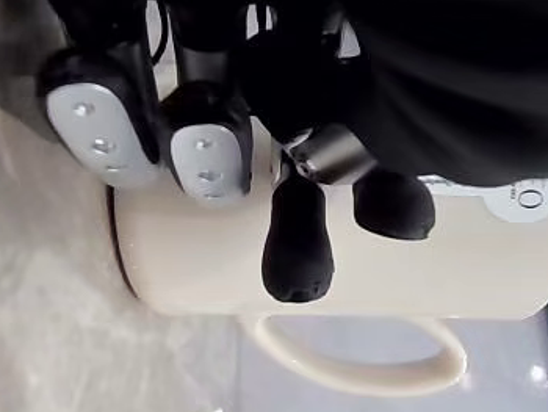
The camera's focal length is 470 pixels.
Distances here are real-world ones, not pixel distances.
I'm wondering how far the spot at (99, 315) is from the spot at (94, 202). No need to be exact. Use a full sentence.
The actual distance between the spot at (94, 202) and the spot at (99, 315) is close to 3 centimetres.
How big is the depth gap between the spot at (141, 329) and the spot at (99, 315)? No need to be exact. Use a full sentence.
The range offset of the spot at (141, 329) beyond the spot at (99, 315) is 3 centimetres.
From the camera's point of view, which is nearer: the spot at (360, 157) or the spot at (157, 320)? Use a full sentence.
Of the spot at (360, 157) and the spot at (157, 320), the shallower in depth is the spot at (360, 157).
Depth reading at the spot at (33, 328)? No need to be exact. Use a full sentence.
The spot at (33, 328) appears at a camera distance of 11 centimetres.
